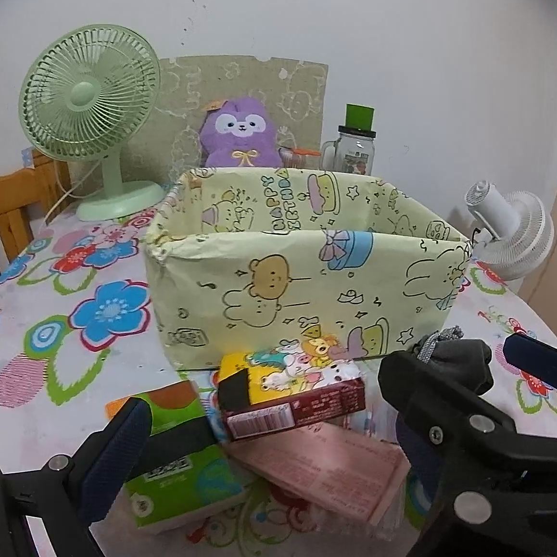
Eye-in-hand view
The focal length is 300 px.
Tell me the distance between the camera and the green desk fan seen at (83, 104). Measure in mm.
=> 252
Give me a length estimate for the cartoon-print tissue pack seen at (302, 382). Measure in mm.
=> 70
